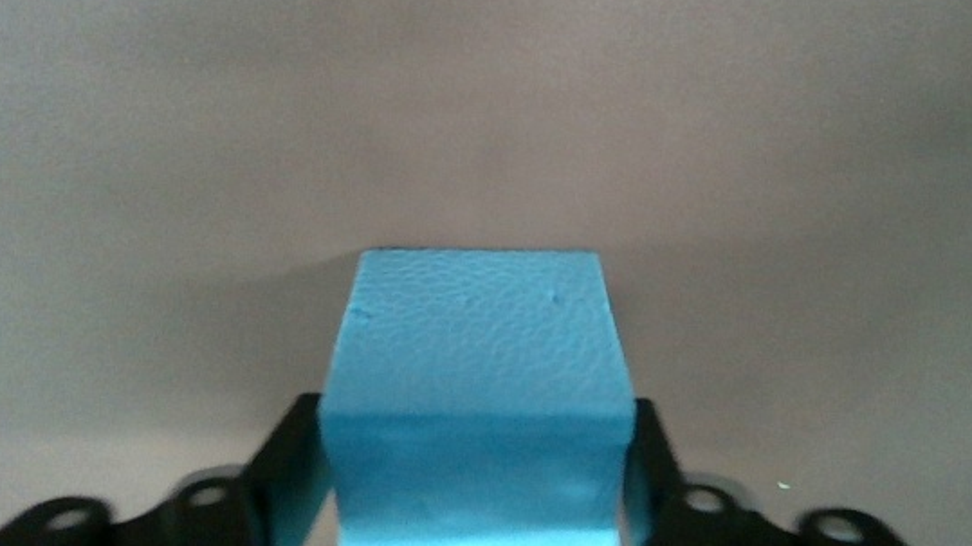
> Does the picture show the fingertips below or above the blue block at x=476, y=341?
Below
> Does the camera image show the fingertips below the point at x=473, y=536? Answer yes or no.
No
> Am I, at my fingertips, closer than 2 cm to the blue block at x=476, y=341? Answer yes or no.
No
